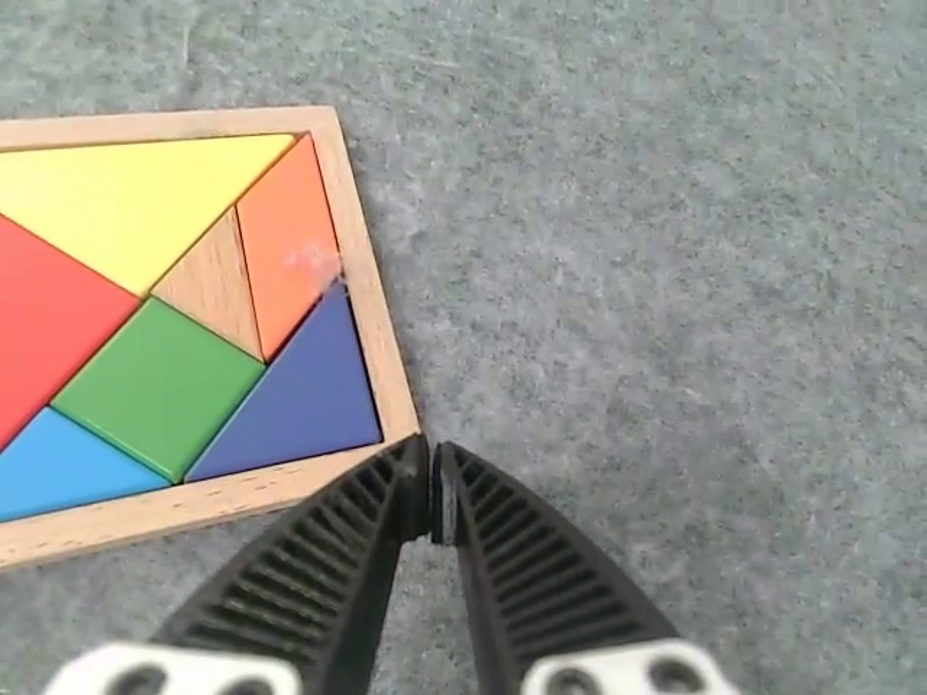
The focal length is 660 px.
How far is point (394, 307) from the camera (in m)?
0.198
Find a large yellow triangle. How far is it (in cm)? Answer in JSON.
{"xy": [123, 209], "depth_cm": 18.6}
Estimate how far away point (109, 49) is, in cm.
21.5
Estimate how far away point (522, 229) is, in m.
0.220
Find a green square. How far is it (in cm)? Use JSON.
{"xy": [165, 382], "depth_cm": 16.7}
